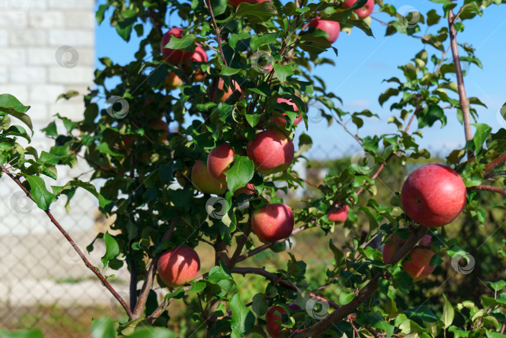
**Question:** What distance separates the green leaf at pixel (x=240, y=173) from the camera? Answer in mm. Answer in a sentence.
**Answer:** The distance between the lens and the green leaf at pixel (x=240, y=173) is 850 millimetres.

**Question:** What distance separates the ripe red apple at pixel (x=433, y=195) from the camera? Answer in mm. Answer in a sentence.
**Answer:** The distance between the lens and the ripe red apple at pixel (x=433, y=195) is 811 millimetres.

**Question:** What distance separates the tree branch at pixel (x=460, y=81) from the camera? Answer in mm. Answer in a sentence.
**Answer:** The distance between the lens and the tree branch at pixel (x=460, y=81) is 930 millimetres.

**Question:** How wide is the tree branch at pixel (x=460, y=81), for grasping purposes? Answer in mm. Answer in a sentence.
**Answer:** A grasp on the tree branch at pixel (x=460, y=81) requires a jaw opening of about 9 millimetres.

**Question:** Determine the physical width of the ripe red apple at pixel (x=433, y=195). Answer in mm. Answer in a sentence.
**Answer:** The ripe red apple at pixel (x=433, y=195) measures 75 millimetres across.

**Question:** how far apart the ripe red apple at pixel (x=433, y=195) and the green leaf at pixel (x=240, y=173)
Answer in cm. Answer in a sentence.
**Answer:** The vector from the ripe red apple at pixel (x=433, y=195) to the green leaf at pixel (x=240, y=173) has a length of 23.7 centimetres.

